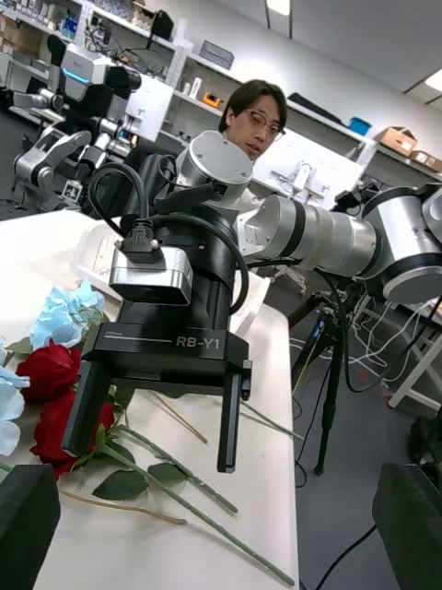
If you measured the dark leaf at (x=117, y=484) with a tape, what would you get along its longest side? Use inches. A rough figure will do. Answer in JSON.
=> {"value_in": 2}
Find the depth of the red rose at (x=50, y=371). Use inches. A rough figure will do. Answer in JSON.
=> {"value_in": 16}
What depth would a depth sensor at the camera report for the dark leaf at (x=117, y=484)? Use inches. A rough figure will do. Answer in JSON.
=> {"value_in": 15}
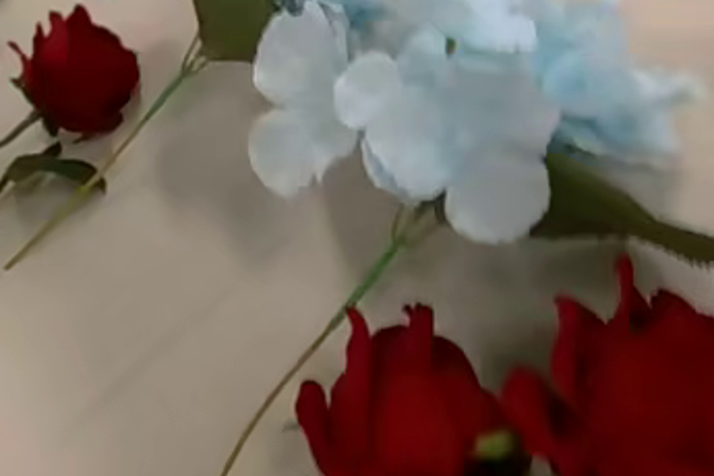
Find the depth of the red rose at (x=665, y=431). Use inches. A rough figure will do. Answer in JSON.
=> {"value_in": 8}
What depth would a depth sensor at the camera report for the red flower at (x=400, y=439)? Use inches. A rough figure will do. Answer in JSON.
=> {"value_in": 10}
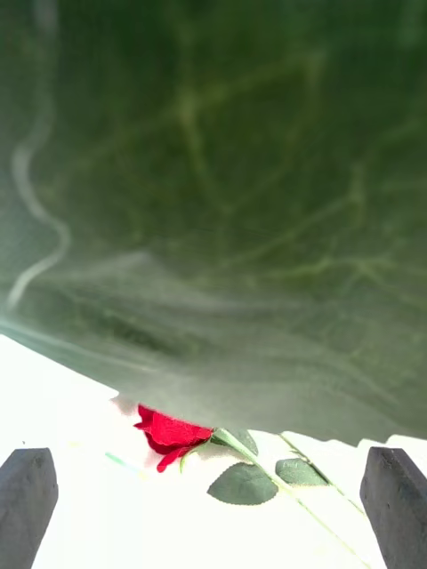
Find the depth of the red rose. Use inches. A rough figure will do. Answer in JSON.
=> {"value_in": 10}
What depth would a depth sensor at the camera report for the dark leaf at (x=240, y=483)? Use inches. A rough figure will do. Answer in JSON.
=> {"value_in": 11}
